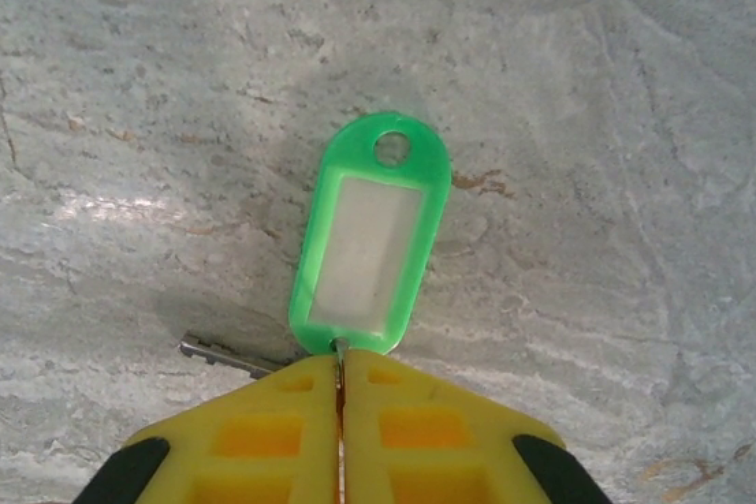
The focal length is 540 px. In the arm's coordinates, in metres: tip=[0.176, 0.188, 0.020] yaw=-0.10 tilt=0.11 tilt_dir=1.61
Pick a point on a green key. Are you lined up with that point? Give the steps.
Green key: at (371, 234)
Going straight down, the gripper lands at: (341, 346)
Gap right in the picture ≈ 0.006 m
Gap up in the picture ≈ 0.024 m
Picture right, in the arm's axes = (cos(yaw), sin(yaw)) = (cos(-0.10), sin(-0.10)) = (0.995, -0.100)
Picture up, in the arm's axes = (-sin(yaw), cos(yaw)) = (0.100, 0.995)
Move = gap right * picture right + gap up * picture up = 0.006 * (0.995, -0.100) + 0.024 * (0.100, 0.995) = (0.008, 0.023) m
Target = tip + move = (0.176, 0.188) + (0.008, 0.023) = (0.184, 0.211) m
Distance to move = sqrt(0.008^2 + 0.023^2) = 0.024 m
Lined up (within 0.02 m)? 0.024 >= 0.02, so no
